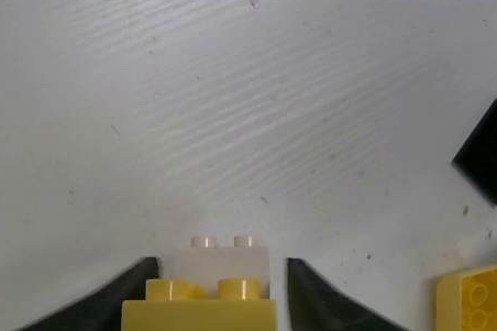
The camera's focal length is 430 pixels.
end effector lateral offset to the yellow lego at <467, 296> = right 13.8 cm
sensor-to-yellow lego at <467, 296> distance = 24.5 cm
